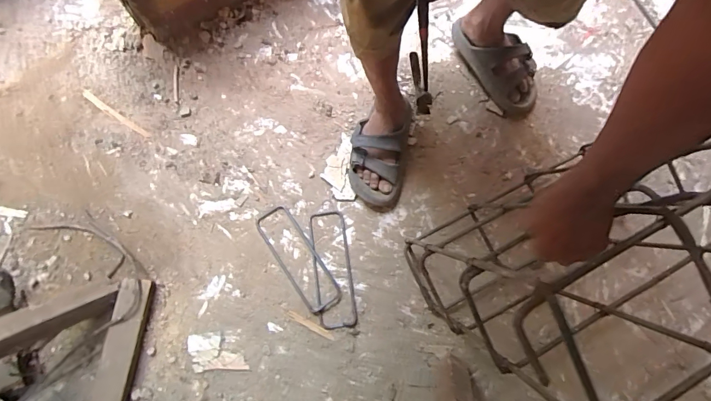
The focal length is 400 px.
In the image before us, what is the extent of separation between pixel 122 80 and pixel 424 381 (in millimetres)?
991

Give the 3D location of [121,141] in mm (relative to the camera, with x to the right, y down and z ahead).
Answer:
(-555, -139, 938)

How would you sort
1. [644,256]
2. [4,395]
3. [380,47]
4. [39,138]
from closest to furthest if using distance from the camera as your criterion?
1. [380,47]
2. [4,395]
3. [644,256]
4. [39,138]

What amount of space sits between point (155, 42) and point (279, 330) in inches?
30.56

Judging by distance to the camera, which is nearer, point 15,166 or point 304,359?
point 304,359

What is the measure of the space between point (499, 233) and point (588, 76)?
1.591ft

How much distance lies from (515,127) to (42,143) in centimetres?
111.8

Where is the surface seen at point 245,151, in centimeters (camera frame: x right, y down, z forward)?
(-25.8, -11.5, 93.3)

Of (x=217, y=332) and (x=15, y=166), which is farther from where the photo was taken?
(x=15, y=166)

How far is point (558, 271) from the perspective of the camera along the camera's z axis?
0.84 meters

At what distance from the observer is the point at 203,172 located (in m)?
0.91

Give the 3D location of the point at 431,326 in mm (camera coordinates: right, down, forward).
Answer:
(154, 254, 801)

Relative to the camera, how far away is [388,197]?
0.87 m

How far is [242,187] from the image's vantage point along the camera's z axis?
0.90m

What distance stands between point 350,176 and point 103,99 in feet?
2.10

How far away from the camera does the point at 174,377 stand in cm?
77.4

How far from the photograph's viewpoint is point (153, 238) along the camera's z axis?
2.828 ft

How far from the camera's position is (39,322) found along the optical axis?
67.2 centimetres

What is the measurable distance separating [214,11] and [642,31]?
43.70 inches

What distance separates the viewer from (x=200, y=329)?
803 mm

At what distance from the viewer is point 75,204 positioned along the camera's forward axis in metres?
0.89

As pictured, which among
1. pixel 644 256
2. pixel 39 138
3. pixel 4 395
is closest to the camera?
pixel 4 395
